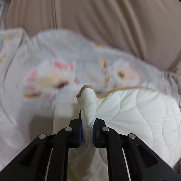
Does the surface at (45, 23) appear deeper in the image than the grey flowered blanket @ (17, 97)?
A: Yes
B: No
A
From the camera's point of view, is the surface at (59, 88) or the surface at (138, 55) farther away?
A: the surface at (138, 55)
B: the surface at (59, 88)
A
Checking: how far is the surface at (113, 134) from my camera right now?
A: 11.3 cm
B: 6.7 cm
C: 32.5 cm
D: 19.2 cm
B
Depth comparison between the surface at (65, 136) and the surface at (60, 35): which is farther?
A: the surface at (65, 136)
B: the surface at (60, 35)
B
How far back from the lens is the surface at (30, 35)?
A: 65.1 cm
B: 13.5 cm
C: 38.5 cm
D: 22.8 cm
C
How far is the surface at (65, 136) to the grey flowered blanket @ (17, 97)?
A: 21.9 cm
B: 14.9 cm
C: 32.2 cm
A
